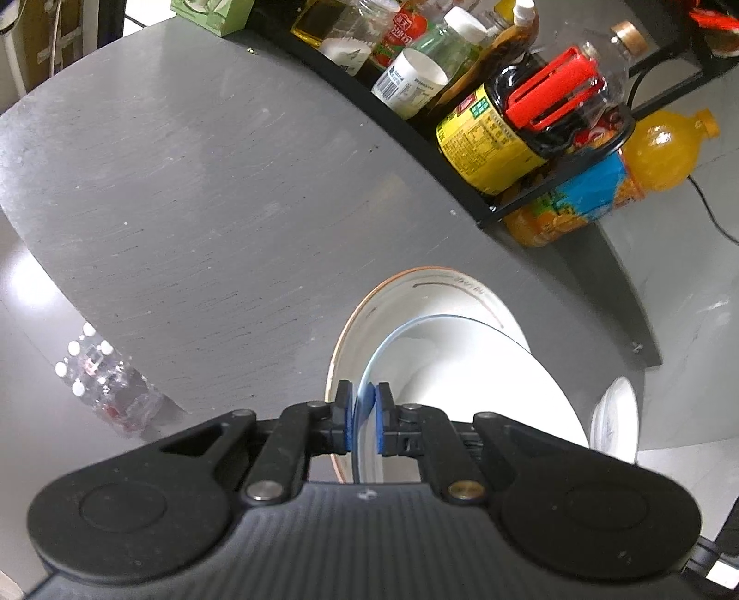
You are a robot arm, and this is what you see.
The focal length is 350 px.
How far off is point column 548, row 405 from whoever took this picture? Report lengths in centimetres. Answer in a sentence.
=> Its depth is about 20.6 centimetres.
Is distance camera to point column 306, row 282 smaller than 10 centimetres?
=> no
Depth estimate for point column 633, row 182, please. Report lengths in centimetres. Answer in a sentence.
=> Its depth is about 23.7 centimetres.
30 centimetres — is point column 435, row 337 closer than that to the camera?
=> yes
